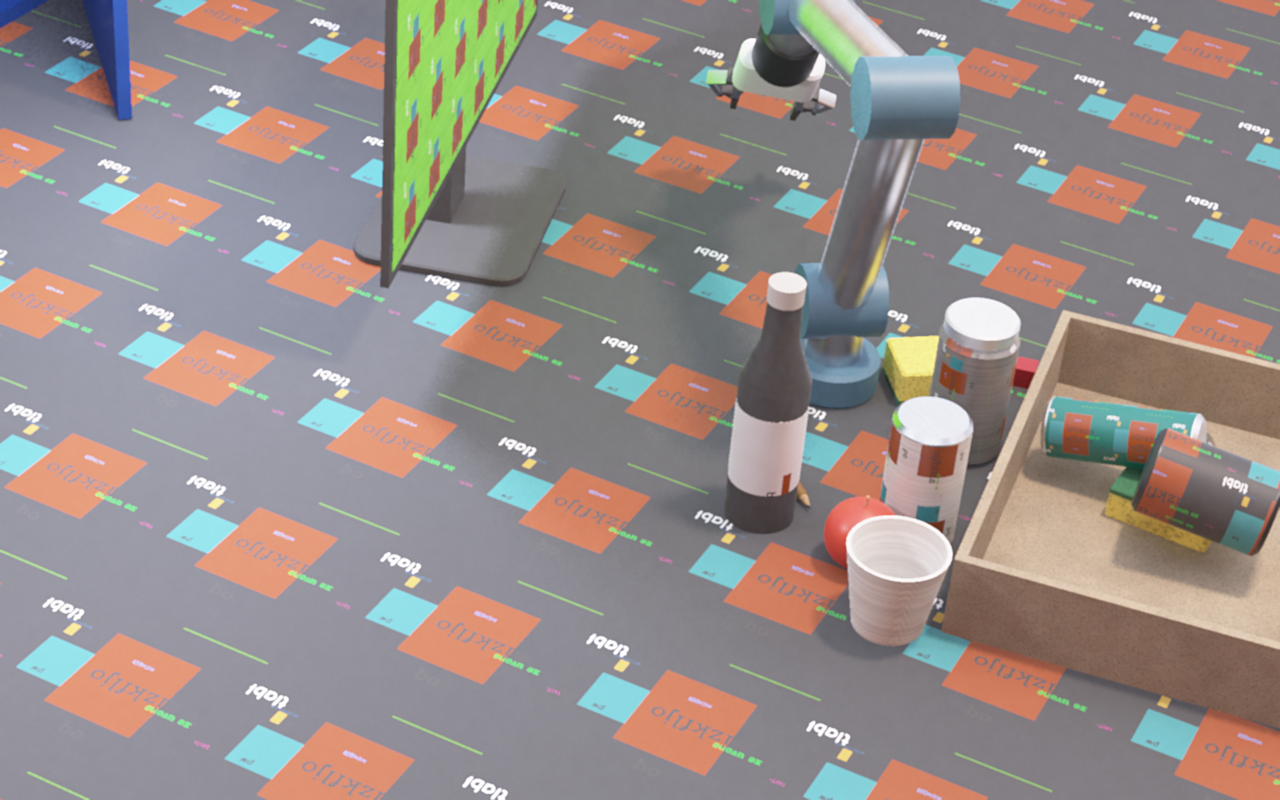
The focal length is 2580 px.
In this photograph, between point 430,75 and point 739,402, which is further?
point 430,75

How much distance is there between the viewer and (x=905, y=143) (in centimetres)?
208.6

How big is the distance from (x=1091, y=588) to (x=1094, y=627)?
115 millimetres

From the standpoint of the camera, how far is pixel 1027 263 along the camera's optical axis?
255.6cm

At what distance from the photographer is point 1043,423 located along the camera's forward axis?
2.225 metres

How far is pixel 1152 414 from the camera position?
7.214ft

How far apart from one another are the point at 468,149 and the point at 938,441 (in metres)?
0.767

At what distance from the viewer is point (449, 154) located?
241.3 cm

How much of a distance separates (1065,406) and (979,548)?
18.7 centimetres

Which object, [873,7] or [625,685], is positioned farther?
[873,7]

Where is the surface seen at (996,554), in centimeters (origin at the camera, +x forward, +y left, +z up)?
(216.2, -29.8, -12.9)

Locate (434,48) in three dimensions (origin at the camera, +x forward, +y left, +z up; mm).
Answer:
(2276, 181, 310)

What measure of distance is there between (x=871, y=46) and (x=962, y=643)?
0.493 meters

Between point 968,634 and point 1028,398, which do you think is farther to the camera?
point 1028,398

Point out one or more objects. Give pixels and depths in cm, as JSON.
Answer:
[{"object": "cup", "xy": [894, 577], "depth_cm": 209.3}, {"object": "bottle", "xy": [770, 417], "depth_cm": 209.7}]

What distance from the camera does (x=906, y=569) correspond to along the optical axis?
208.7 cm

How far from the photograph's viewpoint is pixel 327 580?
81.66 inches

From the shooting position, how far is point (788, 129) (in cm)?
274.5
